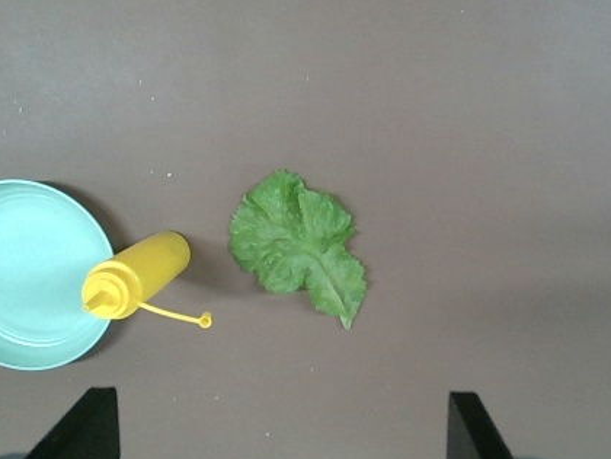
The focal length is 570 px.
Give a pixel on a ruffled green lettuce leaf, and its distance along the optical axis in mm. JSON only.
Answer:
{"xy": [297, 244], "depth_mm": 560}

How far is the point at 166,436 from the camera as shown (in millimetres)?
626

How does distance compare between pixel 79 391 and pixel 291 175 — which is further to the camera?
pixel 79 391

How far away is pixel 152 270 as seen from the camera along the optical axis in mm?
478

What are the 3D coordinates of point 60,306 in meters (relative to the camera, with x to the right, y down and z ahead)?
(-0.256, 0.080, 0.600)

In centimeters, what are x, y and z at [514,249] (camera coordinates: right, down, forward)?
(20.7, 2.0, 55.3)

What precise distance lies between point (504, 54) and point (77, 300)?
49.4 cm

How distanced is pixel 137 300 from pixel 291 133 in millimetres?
218

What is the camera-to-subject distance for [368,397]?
597 millimetres

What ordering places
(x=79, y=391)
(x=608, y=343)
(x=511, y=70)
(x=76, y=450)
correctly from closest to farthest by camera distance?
1. (x=76, y=450)
2. (x=511, y=70)
3. (x=608, y=343)
4. (x=79, y=391)

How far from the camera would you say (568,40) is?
0.512m

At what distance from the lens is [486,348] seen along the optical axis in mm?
575

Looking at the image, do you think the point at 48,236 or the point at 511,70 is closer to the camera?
the point at 511,70

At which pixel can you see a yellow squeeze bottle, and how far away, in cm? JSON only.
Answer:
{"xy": [141, 273], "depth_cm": 46.1}

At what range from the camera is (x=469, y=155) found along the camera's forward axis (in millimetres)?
540

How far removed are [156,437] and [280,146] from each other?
0.344 m

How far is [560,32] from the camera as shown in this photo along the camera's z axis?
0.511 m

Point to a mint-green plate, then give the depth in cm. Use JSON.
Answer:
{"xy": [9, 273], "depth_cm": 59.9}

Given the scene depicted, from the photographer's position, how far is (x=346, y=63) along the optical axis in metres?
0.534

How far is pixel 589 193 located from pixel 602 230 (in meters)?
0.040
